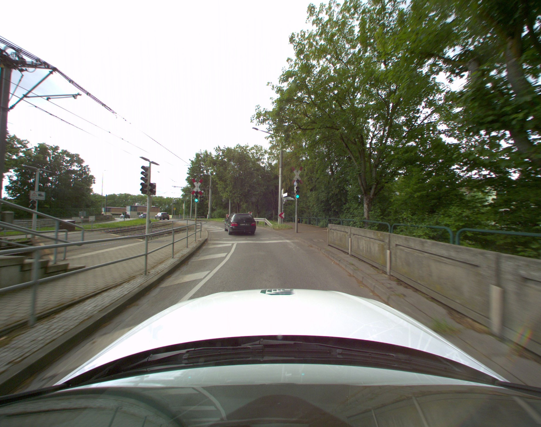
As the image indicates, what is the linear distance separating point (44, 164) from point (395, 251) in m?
36.9

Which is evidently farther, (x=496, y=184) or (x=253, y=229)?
(x=253, y=229)

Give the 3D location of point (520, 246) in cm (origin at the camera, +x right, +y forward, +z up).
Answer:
(542, 446, -75)

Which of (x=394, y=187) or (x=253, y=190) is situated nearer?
(x=394, y=187)

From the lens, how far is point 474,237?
6674 millimetres

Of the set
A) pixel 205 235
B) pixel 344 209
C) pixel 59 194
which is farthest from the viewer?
pixel 59 194

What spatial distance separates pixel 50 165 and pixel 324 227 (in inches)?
1316

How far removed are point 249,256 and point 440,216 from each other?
6.59 metres

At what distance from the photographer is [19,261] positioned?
369 cm

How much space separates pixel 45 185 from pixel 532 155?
3923 centimetres

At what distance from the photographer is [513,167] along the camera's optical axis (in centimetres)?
409

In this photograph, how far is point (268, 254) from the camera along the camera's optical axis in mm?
7415

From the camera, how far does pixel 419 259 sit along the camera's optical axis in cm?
339

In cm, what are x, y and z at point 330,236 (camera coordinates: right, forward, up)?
(229, 823, -96)

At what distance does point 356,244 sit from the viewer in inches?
235

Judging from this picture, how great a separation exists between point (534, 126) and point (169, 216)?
45014 millimetres

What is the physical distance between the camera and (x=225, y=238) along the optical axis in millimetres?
11647

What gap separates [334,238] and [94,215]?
45751 millimetres

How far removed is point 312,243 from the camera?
354 inches

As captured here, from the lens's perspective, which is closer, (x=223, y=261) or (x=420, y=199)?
(x=223, y=261)

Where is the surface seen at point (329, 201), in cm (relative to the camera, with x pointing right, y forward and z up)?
(501, 1847, 99)

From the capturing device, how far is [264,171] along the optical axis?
125ft

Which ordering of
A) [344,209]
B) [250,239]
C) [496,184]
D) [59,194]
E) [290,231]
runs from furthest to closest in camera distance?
1. [59,194]
2. [344,209]
3. [290,231]
4. [250,239]
5. [496,184]
